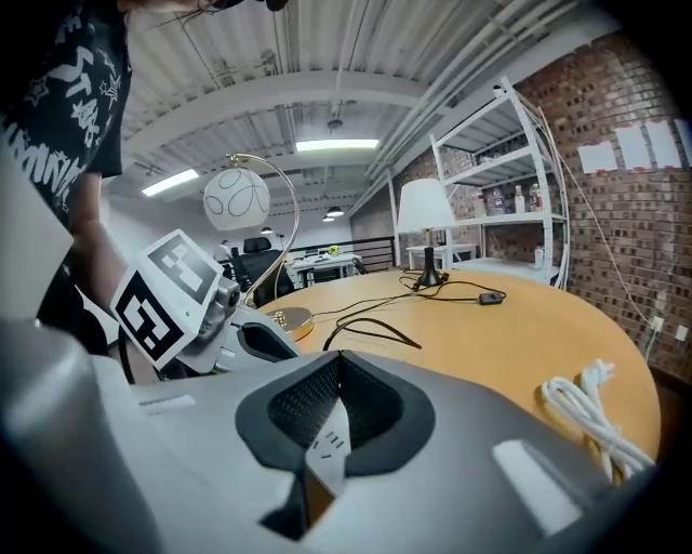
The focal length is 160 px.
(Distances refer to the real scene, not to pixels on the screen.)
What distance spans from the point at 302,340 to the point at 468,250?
6.305ft

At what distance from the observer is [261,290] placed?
1.503 m

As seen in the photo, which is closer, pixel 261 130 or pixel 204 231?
pixel 261 130

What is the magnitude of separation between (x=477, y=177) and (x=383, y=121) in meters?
1.835

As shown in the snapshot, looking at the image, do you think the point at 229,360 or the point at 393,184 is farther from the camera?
the point at 393,184

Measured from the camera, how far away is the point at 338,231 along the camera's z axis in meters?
4.912

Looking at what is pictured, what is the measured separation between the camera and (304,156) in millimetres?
2557

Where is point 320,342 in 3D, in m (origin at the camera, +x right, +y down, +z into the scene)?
(-0.048, 0.132, 0.289)

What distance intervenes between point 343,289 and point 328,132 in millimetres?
2689

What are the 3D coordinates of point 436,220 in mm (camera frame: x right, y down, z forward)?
(261, -151, 426)

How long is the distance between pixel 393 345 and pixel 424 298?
23.1 centimetres

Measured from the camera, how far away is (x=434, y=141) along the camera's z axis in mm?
1170

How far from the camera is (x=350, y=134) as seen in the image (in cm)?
220.0

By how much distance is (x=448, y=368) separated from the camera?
0.578 feet

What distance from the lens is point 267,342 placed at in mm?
168

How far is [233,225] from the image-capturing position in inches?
9.71

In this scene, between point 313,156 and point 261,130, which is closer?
point 261,130
